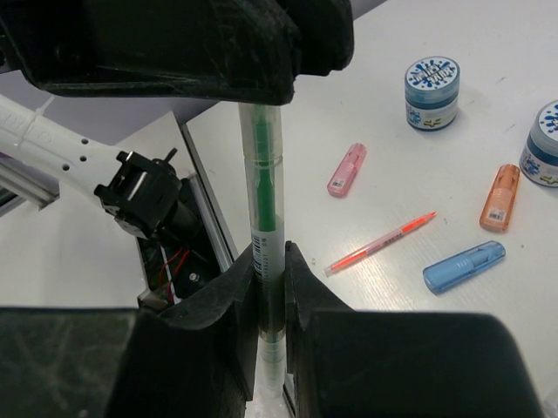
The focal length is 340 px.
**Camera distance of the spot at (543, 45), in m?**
0.468

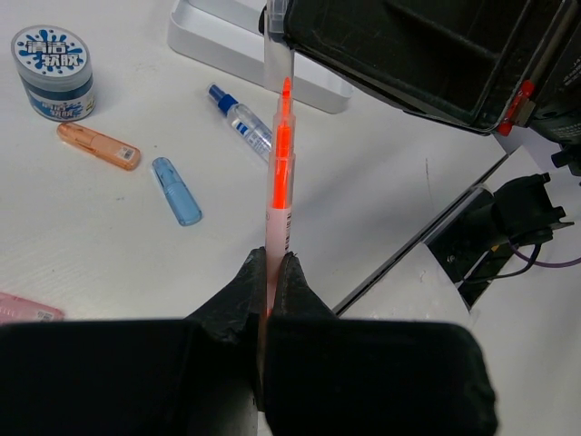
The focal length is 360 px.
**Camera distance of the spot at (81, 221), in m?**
0.359

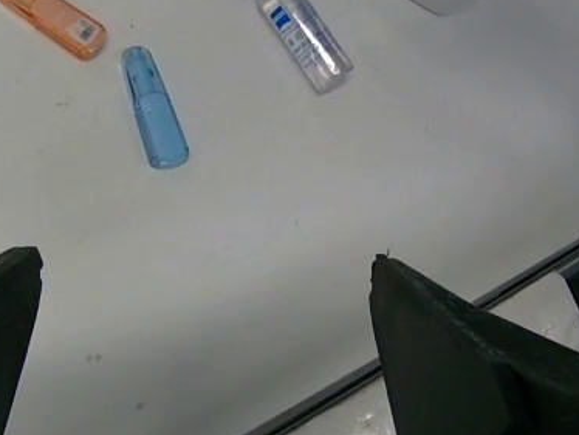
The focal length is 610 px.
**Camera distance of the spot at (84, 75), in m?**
0.386

